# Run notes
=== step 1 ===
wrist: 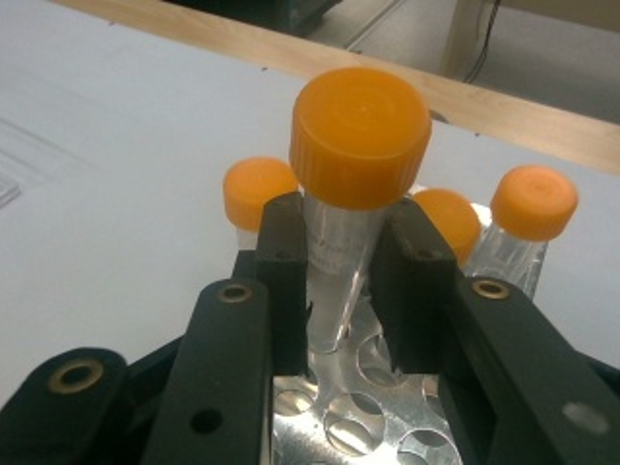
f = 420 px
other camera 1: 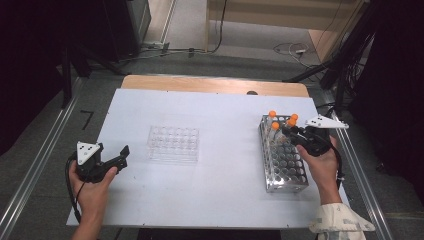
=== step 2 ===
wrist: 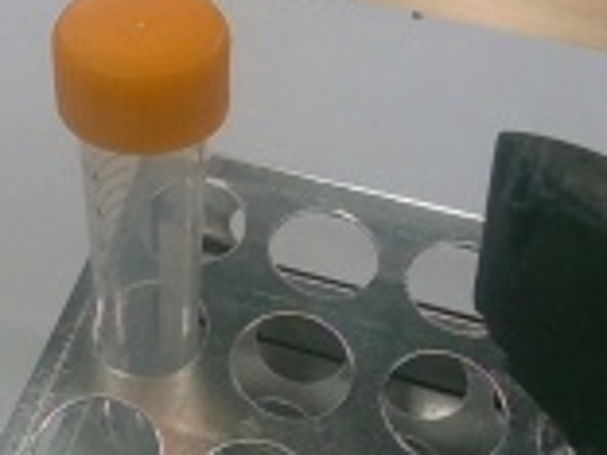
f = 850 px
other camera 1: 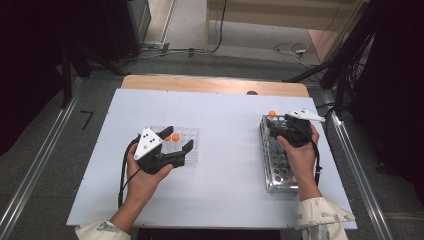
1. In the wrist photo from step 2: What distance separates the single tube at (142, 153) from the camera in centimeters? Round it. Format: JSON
{"result_cm": 10}
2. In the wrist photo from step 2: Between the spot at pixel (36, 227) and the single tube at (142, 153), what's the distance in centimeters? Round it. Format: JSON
{"result_cm": 15}
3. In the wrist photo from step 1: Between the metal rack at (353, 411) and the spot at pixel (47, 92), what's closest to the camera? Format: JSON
{"result": "metal rack at (353, 411)"}
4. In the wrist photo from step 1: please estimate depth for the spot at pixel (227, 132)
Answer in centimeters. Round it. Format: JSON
{"result_cm": 33}
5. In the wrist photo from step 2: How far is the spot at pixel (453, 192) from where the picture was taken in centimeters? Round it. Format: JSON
{"result_cm": 26}
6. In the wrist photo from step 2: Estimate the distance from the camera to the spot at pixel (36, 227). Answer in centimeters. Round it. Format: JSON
{"result_cm": 23}
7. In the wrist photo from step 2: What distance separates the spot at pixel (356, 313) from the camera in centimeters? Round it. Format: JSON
{"result_cm": 14}
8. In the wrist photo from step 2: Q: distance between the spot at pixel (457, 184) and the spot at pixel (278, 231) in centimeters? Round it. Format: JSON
{"result_cm": 12}
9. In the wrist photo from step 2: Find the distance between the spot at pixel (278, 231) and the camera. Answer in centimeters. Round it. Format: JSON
{"result_cm": 15}
